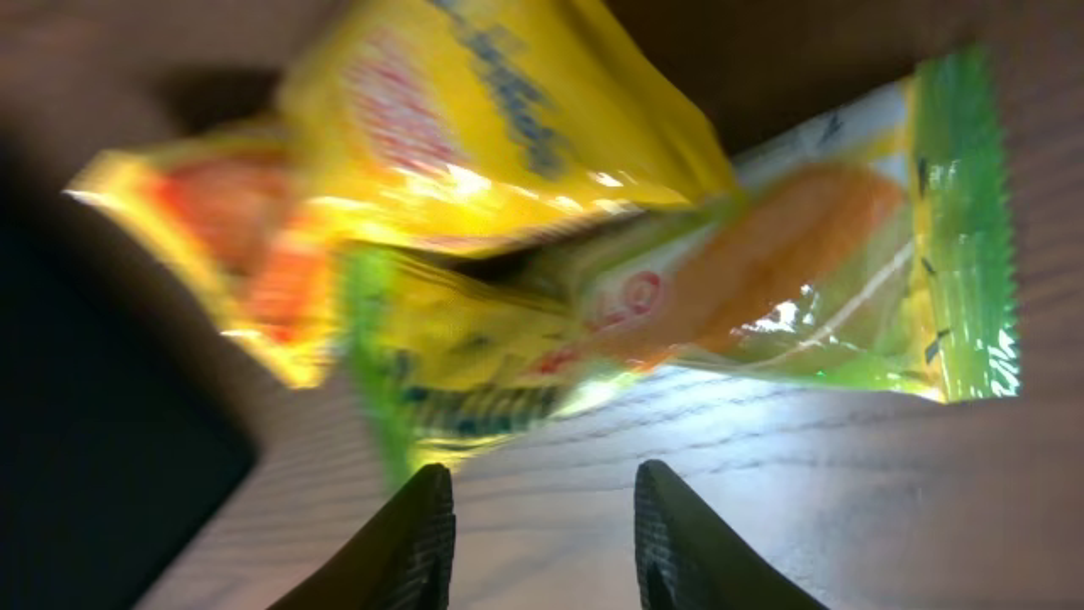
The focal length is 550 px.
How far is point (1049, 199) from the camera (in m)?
0.092
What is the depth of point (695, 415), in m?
0.136
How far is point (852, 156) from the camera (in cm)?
8.4
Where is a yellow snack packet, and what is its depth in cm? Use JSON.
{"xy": [492, 124], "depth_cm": 8.6}
